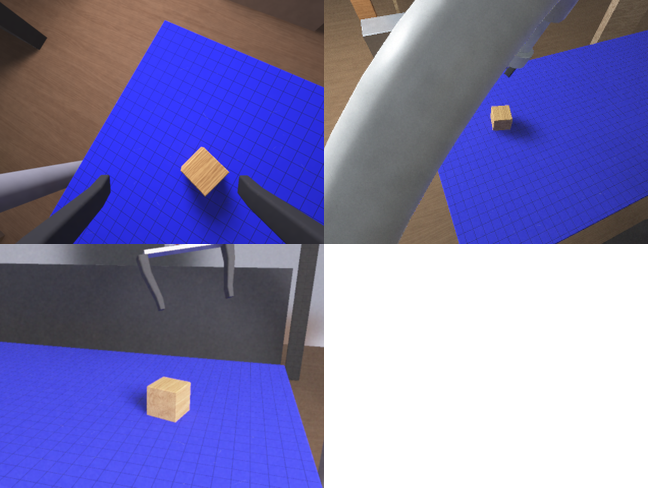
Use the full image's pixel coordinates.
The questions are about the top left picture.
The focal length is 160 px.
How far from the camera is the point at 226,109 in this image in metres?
0.318

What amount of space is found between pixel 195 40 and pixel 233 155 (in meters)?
0.248

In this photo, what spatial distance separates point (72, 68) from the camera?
1462 mm

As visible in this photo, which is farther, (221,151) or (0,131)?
(0,131)

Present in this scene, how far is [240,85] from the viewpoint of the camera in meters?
0.320

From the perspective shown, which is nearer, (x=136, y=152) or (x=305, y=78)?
(x=136, y=152)

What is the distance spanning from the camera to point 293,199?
0.924 feet

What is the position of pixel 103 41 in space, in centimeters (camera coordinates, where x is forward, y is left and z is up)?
(145.0, 52.3, 71.6)

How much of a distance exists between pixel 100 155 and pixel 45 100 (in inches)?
57.84

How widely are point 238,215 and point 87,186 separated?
0.299 metres

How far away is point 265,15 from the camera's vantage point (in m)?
1.263

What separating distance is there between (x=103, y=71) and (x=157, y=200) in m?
1.337

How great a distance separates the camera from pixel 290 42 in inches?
47.64

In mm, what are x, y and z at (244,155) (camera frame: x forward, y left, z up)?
(303, -154, -61)

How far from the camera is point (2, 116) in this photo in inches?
59.38

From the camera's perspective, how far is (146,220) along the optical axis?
0.314 m

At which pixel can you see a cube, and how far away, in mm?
[204, 171], 258 mm

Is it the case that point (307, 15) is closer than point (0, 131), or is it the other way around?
point (307, 15)
